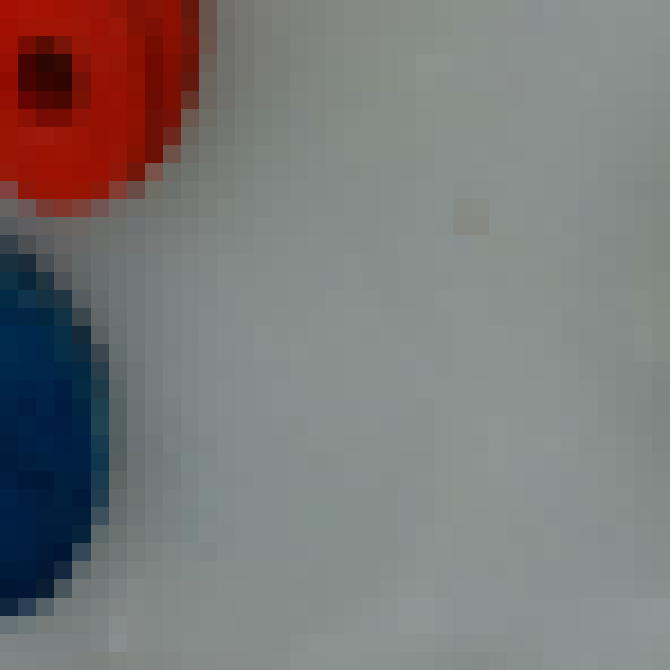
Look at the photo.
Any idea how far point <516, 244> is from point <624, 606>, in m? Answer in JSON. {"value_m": 0.101}
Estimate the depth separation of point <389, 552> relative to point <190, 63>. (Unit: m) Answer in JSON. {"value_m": 0.045}
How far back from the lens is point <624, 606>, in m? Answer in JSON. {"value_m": 0.341}
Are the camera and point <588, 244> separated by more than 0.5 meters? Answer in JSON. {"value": false}
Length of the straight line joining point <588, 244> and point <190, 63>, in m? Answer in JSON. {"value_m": 0.098}
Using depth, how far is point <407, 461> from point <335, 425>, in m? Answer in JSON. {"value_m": 0.020}
